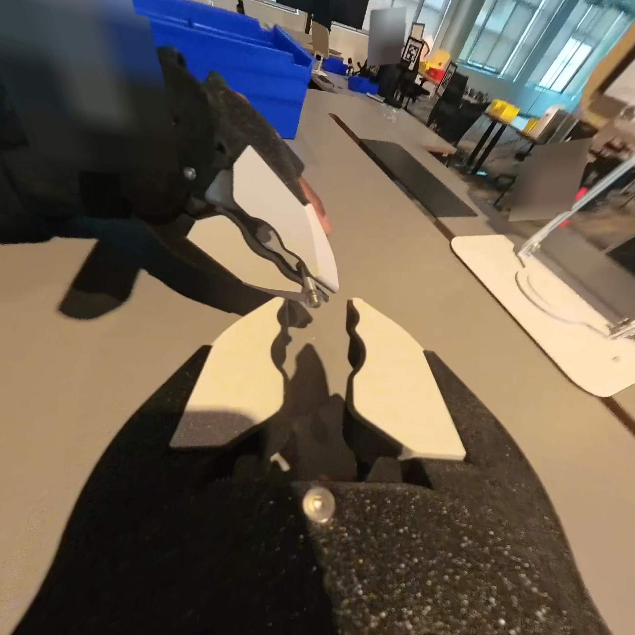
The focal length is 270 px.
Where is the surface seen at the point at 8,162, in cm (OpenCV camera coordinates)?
(-19.2, -9.6, 16.6)

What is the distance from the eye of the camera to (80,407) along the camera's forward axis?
0.146 metres

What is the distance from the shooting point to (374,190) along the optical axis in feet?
1.297

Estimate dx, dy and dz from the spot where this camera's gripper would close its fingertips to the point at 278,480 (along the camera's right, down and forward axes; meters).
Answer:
(-0.021, 0.100, 0.003)

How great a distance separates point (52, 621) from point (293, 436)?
12.9cm

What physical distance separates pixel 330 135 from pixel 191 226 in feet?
1.468

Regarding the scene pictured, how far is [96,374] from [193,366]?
0.121 metres

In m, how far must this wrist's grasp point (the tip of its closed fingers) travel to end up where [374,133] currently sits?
0.573

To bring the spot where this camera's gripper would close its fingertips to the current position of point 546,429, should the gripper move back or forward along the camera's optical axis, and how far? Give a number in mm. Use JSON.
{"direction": "forward", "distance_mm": 65}

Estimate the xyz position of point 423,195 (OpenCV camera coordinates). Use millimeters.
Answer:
(168, -194, 423)

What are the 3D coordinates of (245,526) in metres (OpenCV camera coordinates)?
(-0.012, 0.036, 0.045)

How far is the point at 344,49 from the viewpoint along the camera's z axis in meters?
4.091

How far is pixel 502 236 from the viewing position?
0.391m

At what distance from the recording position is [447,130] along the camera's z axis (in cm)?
265.9

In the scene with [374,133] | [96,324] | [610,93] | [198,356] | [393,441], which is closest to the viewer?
[393,441]

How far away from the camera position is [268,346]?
0.092 meters

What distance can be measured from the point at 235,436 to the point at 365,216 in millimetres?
329

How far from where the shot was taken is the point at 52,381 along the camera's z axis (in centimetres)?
15.0

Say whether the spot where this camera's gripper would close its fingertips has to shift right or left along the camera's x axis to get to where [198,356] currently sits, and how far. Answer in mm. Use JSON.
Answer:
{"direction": "left", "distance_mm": 38}

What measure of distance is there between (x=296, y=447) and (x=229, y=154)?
0.547 feet

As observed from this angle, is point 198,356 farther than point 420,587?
Yes

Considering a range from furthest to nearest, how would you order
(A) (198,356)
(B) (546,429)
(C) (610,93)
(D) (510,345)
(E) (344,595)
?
(C) (610,93), (D) (510,345), (B) (546,429), (A) (198,356), (E) (344,595)

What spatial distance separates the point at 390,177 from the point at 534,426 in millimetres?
410

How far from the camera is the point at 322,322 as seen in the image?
0.726ft

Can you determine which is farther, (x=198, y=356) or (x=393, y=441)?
(x=198, y=356)

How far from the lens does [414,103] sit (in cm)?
441.2

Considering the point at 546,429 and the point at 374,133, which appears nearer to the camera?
the point at 546,429
